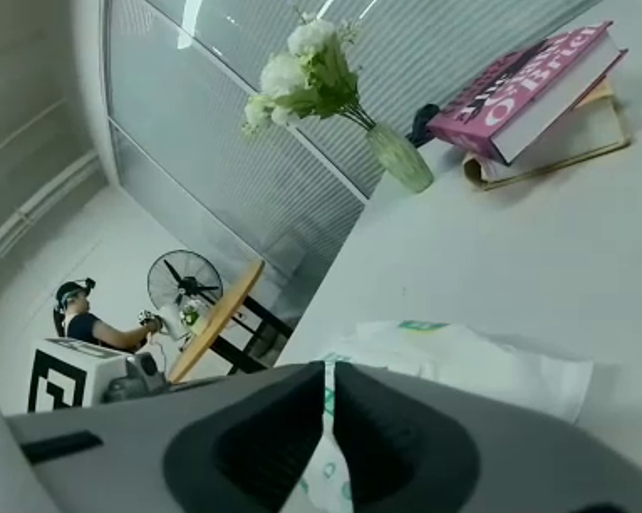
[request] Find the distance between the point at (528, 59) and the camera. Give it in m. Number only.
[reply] 0.17
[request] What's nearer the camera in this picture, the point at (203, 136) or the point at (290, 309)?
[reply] point at (203, 136)
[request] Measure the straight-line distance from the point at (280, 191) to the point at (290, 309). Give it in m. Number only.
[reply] 1.54
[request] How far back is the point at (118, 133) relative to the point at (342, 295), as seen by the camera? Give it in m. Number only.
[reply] 1.26
